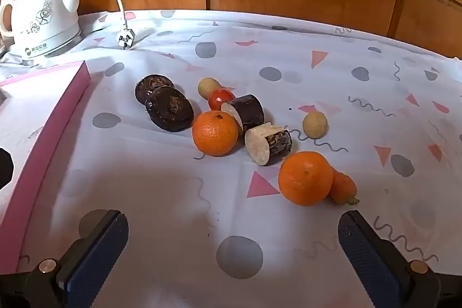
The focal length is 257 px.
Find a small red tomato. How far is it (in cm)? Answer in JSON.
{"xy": [220, 98], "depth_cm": 25.7}
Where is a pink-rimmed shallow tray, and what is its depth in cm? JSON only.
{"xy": [42, 153], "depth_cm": 18.5}
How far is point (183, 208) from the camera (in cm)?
17.9
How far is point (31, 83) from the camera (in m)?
0.293
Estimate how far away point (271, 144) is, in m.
0.200
